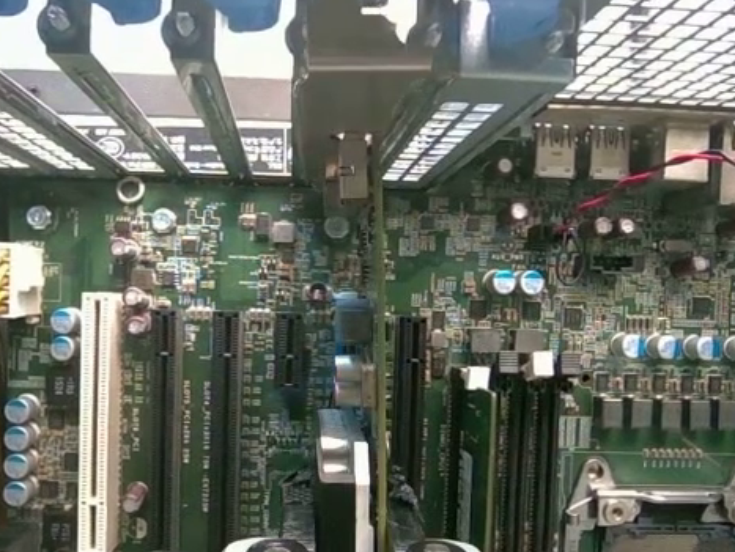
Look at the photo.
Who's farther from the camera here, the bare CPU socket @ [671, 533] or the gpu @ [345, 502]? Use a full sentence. Of the bare CPU socket @ [671, 533] and the gpu @ [345, 502], the one with the larger depth is the bare CPU socket.
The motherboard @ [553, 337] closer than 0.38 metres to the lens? Yes.
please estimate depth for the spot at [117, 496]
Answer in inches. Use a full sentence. From the lens, the spot at [117, 496] is about 7.7 inches away.
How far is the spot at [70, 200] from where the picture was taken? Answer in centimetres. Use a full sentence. Seen from the camera, the spot at [70, 200] lies at a depth of 20.2 centimetres.
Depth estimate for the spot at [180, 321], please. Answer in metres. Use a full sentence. The spot at [180, 321] lies at roughly 0.202 metres from the camera.
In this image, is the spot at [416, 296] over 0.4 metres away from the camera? No.
